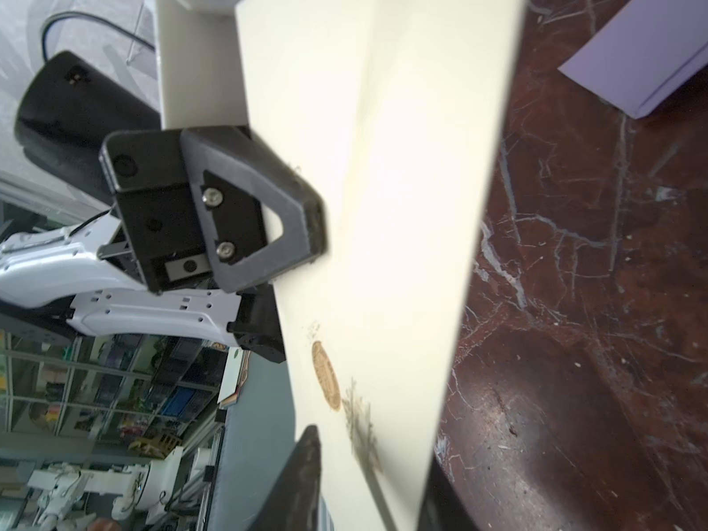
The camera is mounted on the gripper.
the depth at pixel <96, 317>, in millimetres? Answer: Estimated at 341 millimetres.
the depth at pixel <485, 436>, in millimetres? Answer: Estimated at 239 millimetres.
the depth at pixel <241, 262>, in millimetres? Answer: Estimated at 120 millimetres.
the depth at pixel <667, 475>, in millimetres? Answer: Estimated at 156 millimetres.
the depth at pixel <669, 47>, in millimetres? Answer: Estimated at 227 millimetres.
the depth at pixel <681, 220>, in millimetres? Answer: Estimated at 189 millimetres.
